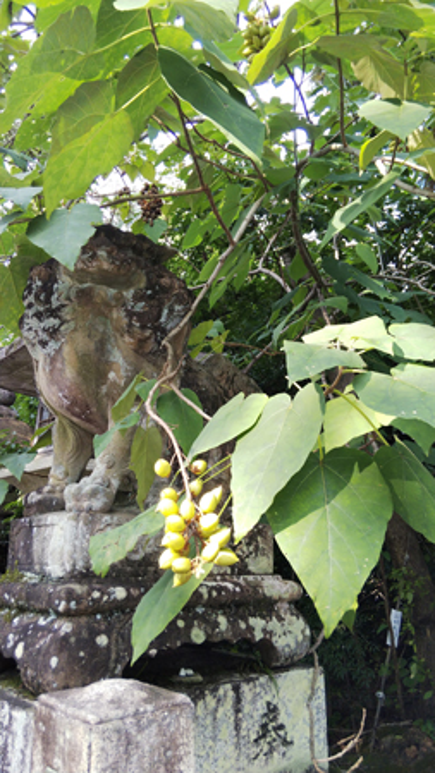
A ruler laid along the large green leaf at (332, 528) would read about 0.18 metres.
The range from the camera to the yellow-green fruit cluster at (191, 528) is 0.81 metres.
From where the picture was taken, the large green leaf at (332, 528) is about 0.75 metres away.
